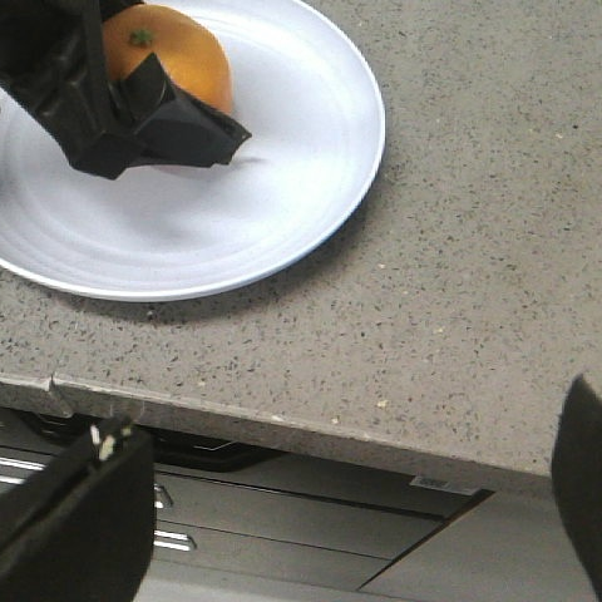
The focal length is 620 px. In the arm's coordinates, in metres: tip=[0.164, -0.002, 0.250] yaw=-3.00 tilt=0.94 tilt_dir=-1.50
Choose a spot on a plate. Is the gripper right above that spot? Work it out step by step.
Plate: pixel (161, 232)
Spot straight below the gripper: (317, 577)
Error right in the picture: about -0.078 m
Error up in the picture: about 0.154 m
Picture right, in the arm's axes = (cos(yaw), sin(yaw)) = (cos(-3.00), sin(-3.00)) = (-0.990, -0.141)
Picture up, in the arm's axes = (-sin(yaw), cos(yaw)) = (0.141, -0.990)
Move = error right * picture right + error up * picture up = -0.078 * (-0.990, -0.141) + 0.154 * (0.141, -0.990) = (0.099, -0.141) m
New position = tip + move = (0.164, -0.002) + (0.099, -0.141) = (0.263, -0.143) m
Length of the move = sqrt(0.099^2 + (-0.141)^2) = 0.172 m
Lined up (within 0.02 m)? 0.172 >= 0.02, so no
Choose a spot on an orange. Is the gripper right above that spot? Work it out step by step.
Orange: pixel (142, 30)
Spot straight below the gripper: (317, 577)
Error right in the picture: about -0.084 m
Error up in the picture: about 0.217 m
Picture right, in the arm's axes = (cos(yaw), sin(yaw)) = (cos(-3.00), sin(-3.00)) = (-0.990, -0.141)
Picture up, in the arm's axes = (-sin(yaw), cos(yaw)) = (0.141, -0.990)
Move = error right * picture right + error up * picture up = -0.084 * (-0.990, -0.141) + 0.217 * (0.141, -0.990) = (0.114, -0.203) m
New position = tip + move = (0.164, -0.002) + (0.114, -0.203) = (0.278, -0.205) m
Length of the move = sqrt(0.114^2 + (-0.203)^2) = 0.233 m
Lined up (within 0.02 m)? 0.233 >= 0.02, so no
